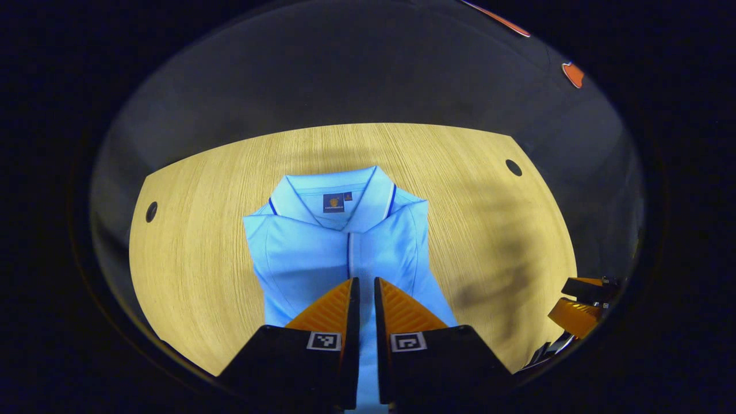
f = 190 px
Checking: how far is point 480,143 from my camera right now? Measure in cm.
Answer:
Around 36.5 centimeters
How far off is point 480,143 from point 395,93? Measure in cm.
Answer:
Around 25.1 centimeters
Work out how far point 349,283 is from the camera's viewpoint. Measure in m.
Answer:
Around 0.139 meters
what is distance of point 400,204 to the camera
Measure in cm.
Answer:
Around 24.7 centimeters
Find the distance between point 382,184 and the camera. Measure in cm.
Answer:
Around 26.2 centimeters
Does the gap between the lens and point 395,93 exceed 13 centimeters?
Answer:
Yes
